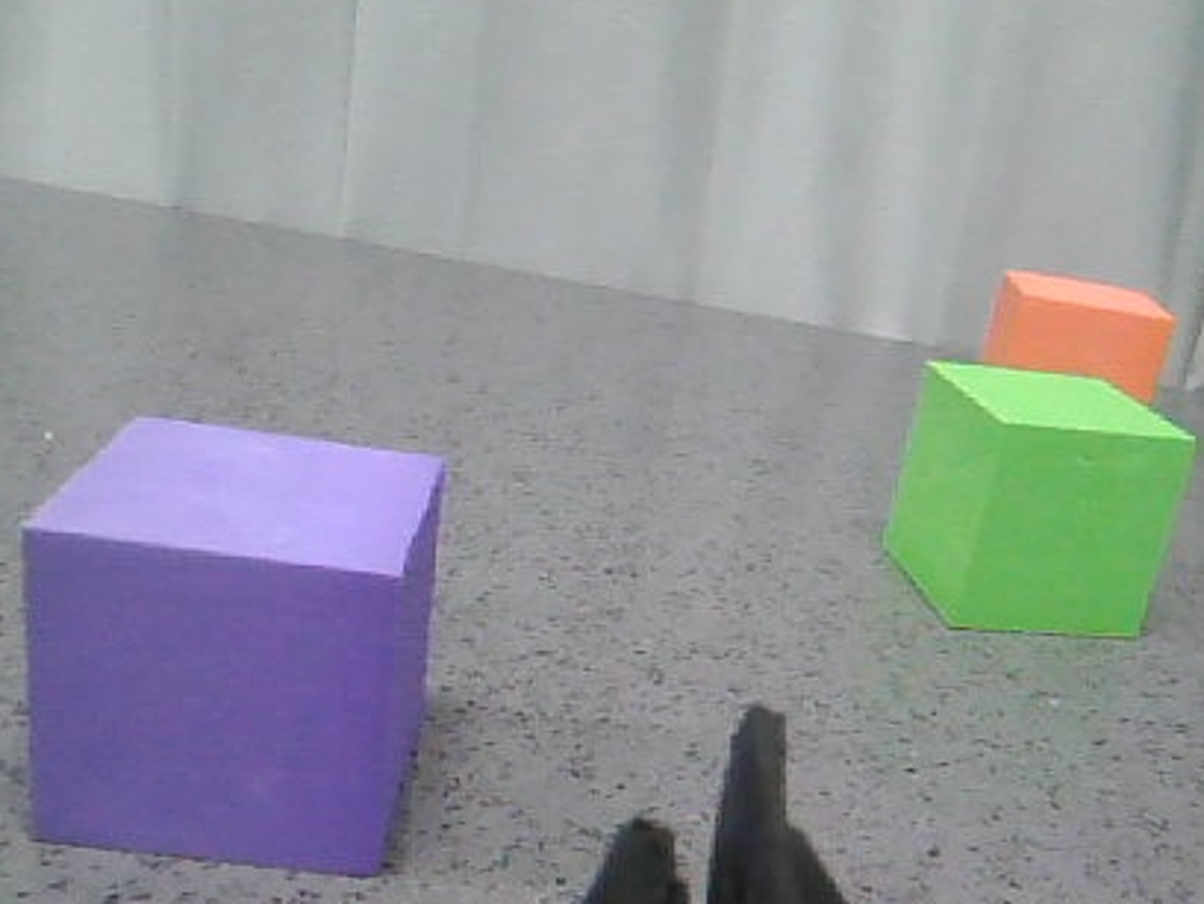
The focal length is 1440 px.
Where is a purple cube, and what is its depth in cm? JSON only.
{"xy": [231, 584], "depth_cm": 23.5}
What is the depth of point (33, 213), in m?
0.678
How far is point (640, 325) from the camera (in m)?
0.685
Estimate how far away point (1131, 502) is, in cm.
40.4
